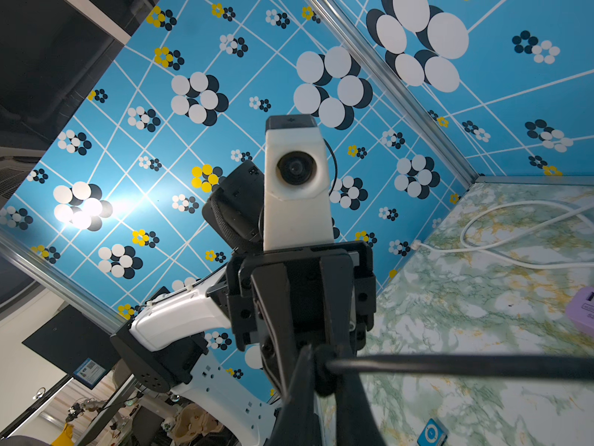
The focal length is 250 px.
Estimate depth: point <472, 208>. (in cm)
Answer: 62.8 centimetres
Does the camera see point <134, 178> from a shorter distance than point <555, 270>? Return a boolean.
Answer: false
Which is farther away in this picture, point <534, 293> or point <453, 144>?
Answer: point <453, 144>
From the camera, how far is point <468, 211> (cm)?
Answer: 63.6 centimetres
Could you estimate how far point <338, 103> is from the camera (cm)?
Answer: 71.1 centimetres
